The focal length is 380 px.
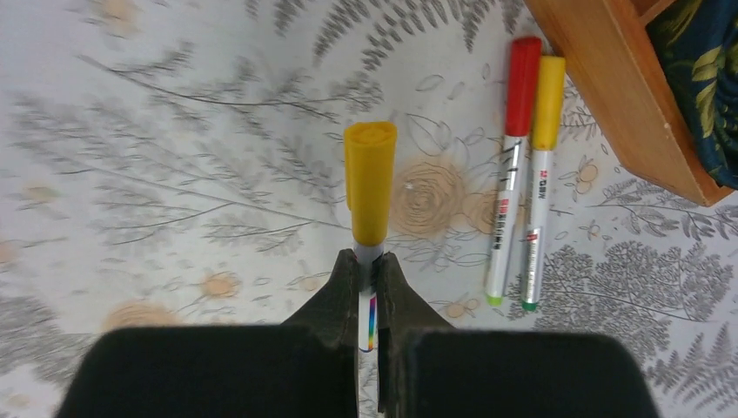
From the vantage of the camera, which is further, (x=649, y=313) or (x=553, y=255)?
(x=649, y=313)

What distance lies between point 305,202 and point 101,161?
3.64 inches

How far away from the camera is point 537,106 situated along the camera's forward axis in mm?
170

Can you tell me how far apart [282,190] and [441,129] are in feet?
0.269

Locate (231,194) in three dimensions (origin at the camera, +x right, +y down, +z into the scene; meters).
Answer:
(-0.068, -0.009, 0.181)

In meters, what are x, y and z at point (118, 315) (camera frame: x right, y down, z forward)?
(-0.138, 0.056, 0.204)

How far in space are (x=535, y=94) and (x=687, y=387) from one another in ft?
0.928

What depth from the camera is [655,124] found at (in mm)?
143

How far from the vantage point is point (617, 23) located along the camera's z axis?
0.121m

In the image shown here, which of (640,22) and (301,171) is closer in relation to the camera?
(640,22)

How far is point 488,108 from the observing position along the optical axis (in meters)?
0.177

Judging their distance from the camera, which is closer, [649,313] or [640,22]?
[640,22]

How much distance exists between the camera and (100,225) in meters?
0.181

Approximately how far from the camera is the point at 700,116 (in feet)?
0.404

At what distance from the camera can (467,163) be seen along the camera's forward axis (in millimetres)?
188

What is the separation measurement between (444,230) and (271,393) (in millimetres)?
179

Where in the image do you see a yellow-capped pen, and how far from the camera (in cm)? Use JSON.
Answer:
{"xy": [370, 196], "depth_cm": 10.0}

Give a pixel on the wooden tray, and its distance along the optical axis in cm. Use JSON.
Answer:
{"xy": [609, 96], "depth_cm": 15.7}

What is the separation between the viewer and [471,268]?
0.216 m
